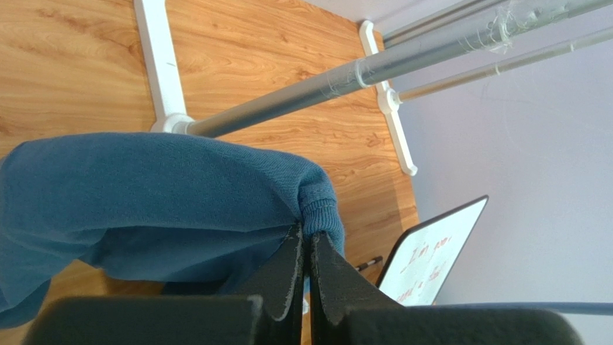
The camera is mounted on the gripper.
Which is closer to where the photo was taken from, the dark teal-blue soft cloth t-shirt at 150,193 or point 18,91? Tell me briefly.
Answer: That would be the dark teal-blue soft cloth t-shirt at 150,193.
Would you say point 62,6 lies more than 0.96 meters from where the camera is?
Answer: Nope.
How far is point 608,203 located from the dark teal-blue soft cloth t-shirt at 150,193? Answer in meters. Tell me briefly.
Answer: Approximately 0.890 meters.
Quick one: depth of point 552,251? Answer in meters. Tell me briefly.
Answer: Depth: 0.809 meters.
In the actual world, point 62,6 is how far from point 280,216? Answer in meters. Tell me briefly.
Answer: Straight line: 0.381 meters.
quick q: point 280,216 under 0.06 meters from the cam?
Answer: Nope.
